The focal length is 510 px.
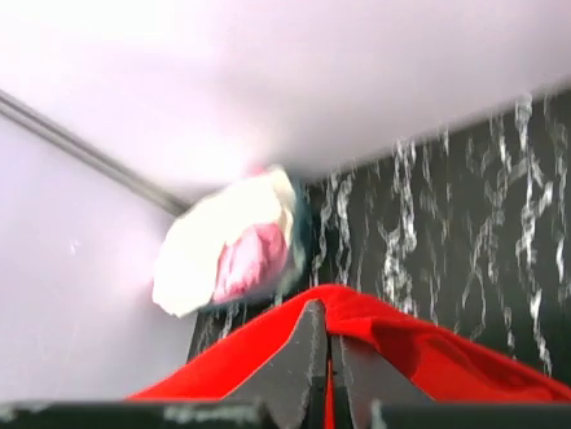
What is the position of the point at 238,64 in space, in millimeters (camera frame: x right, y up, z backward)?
(-70, 232, -811)

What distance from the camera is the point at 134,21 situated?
77.0cm

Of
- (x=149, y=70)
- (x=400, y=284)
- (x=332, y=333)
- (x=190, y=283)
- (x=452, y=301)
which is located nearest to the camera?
(x=332, y=333)

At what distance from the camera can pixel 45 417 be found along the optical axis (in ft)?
0.112

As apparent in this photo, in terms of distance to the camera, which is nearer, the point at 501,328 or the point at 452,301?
the point at 501,328

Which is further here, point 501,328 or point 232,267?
point 232,267

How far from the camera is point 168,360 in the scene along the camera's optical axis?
108.2 centimetres

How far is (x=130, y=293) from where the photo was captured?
3.493 ft

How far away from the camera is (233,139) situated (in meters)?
0.974

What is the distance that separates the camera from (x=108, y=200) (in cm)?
108.5

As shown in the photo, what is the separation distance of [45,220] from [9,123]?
185 mm

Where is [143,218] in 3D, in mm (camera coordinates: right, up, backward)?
(-306, -10, -1134)

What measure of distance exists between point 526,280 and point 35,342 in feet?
2.665

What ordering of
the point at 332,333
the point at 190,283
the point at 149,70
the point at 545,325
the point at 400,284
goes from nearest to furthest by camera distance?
the point at 332,333
the point at 545,325
the point at 400,284
the point at 149,70
the point at 190,283

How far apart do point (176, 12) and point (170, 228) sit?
0.549 meters

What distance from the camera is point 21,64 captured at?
0.889 m

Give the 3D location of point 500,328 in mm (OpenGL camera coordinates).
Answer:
(278, -147, -625)

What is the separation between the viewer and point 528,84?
74.9 centimetres

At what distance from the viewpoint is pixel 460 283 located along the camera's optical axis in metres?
0.700

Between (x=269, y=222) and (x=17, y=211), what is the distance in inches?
17.82

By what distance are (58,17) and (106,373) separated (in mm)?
623

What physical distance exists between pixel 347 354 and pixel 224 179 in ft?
3.341

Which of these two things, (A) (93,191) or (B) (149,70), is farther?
(A) (93,191)
